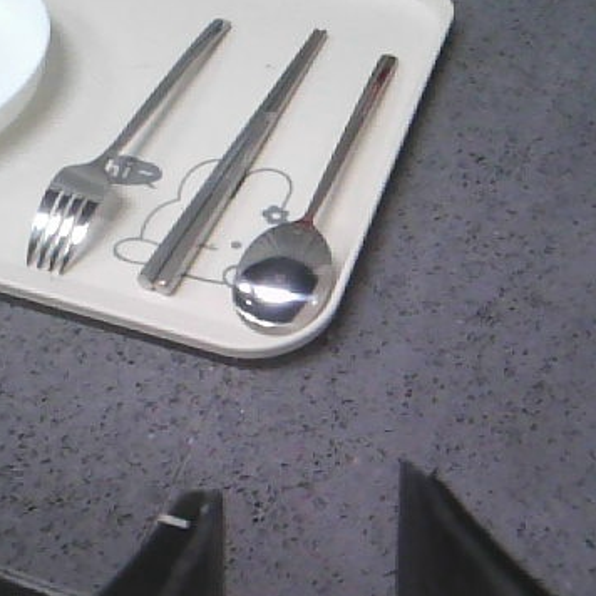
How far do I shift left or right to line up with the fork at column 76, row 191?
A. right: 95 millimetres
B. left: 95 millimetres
B
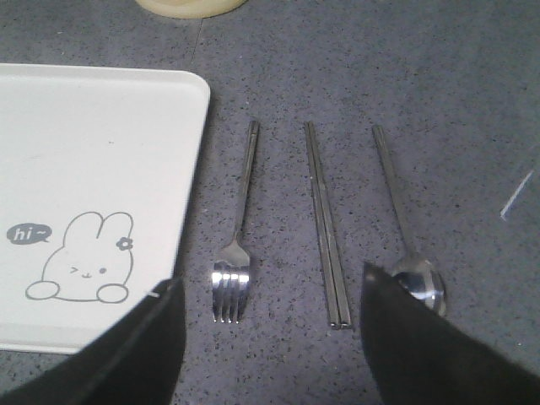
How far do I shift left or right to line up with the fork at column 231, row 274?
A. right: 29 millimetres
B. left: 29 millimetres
B
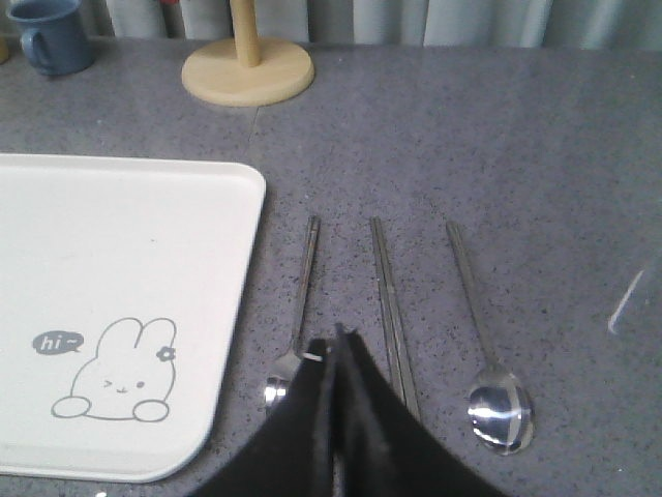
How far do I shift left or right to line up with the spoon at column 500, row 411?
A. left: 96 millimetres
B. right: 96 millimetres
B
